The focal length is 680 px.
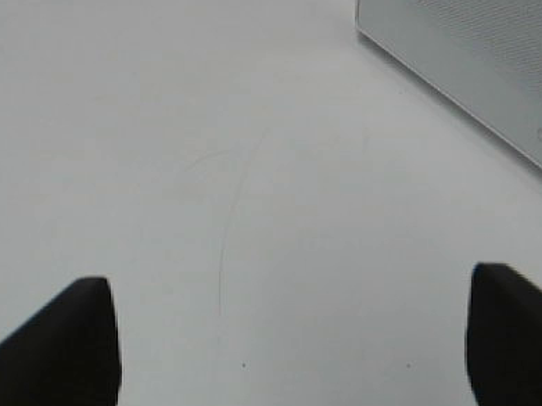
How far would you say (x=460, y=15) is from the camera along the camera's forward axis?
0.410 metres

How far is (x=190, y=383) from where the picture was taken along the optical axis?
37.8 centimetres

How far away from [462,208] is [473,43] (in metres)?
0.105

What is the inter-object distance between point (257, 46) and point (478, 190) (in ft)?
0.690

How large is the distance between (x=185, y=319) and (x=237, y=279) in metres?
0.039

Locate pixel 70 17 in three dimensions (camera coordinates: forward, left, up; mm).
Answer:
(568, 167, 154)

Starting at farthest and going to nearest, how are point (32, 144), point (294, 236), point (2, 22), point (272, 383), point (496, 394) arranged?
point (2, 22) > point (32, 144) > point (294, 236) > point (272, 383) > point (496, 394)

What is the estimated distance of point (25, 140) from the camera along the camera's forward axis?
0.486 metres

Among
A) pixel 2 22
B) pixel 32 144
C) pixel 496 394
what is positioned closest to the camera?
pixel 496 394

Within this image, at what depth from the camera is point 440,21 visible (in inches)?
16.97

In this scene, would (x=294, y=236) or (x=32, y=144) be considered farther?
(x=32, y=144)

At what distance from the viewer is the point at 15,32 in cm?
55.8

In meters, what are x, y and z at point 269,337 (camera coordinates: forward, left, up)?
(0.392, 0.001, -0.076)

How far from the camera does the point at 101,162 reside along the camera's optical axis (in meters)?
0.472

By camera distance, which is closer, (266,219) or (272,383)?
(272,383)

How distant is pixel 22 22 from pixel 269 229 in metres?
0.293

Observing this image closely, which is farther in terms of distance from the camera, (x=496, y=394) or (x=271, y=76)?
(x=271, y=76)

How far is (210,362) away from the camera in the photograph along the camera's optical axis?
1.262 ft

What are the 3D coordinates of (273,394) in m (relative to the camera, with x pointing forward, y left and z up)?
(0.373, -0.002, -0.102)

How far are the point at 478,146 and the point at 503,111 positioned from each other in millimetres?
56

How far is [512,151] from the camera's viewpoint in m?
0.464

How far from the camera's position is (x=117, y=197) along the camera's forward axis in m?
0.454

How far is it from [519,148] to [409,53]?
0.107 meters
